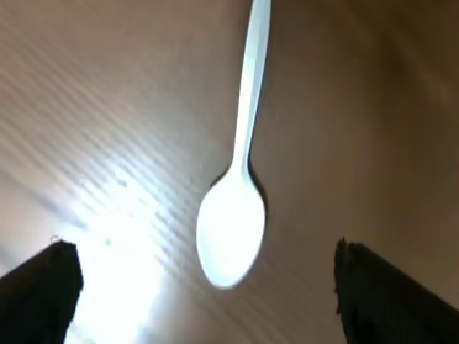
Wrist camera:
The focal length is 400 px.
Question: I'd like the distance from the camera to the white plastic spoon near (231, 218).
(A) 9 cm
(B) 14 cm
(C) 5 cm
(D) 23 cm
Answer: (D)

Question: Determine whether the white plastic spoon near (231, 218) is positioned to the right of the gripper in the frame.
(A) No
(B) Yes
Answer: (B)

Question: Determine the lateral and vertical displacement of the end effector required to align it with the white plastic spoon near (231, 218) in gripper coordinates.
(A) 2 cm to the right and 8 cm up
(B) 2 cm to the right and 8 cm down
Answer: (B)

